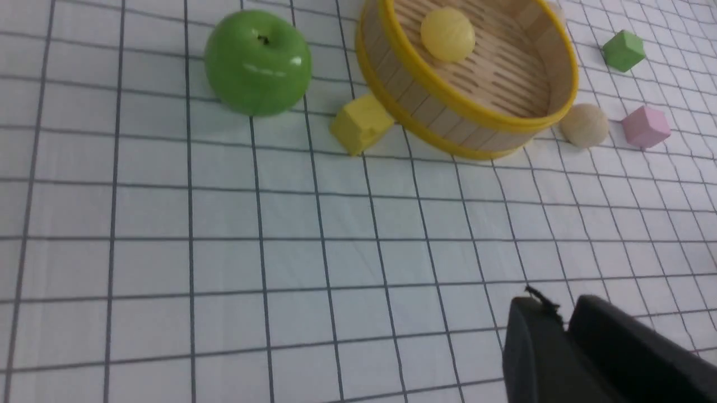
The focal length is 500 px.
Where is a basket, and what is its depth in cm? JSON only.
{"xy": [448, 106], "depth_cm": 42.0}
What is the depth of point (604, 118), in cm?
54.8
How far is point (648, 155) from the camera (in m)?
0.61
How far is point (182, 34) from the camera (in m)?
0.41
